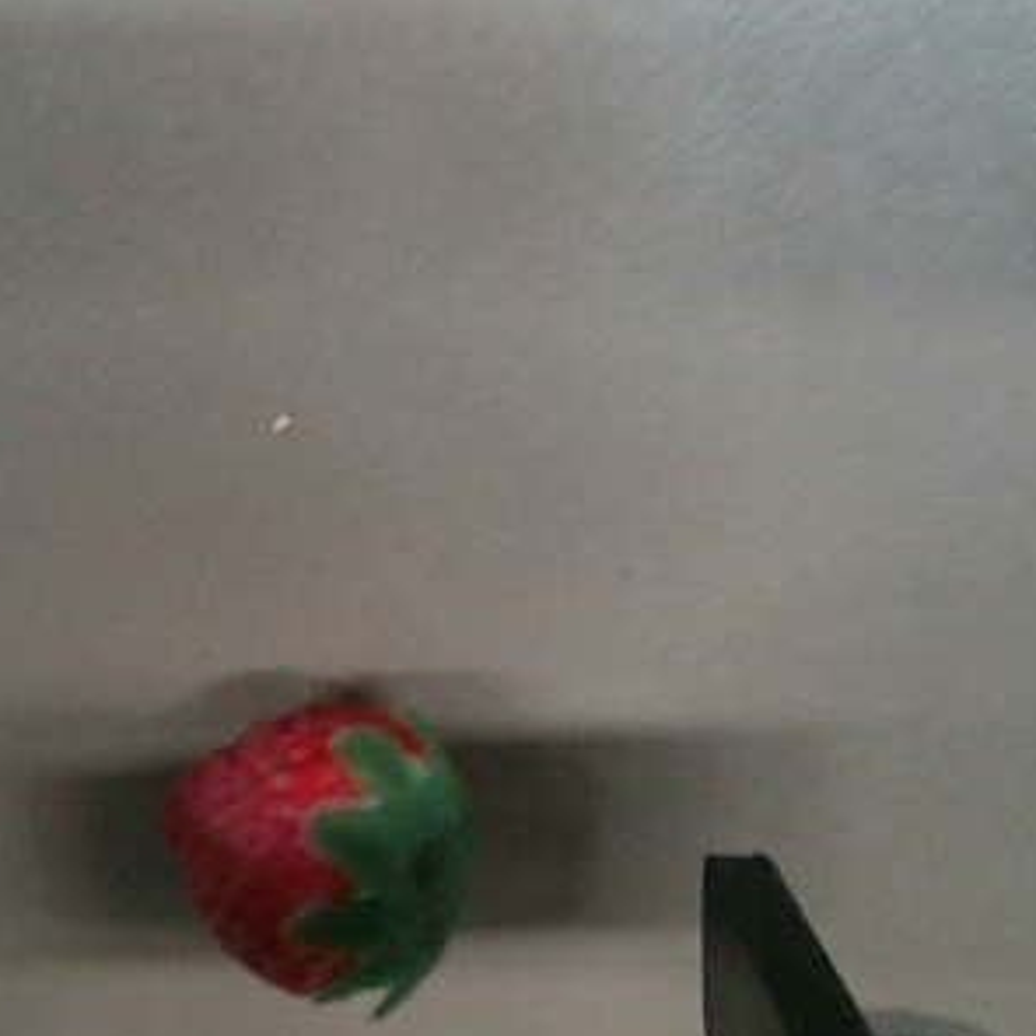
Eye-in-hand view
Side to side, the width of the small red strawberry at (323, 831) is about 3.1 cm.
